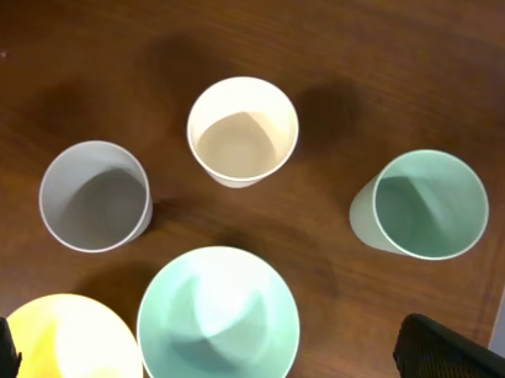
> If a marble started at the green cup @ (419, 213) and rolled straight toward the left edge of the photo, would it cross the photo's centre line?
yes
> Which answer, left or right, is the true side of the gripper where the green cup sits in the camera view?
right
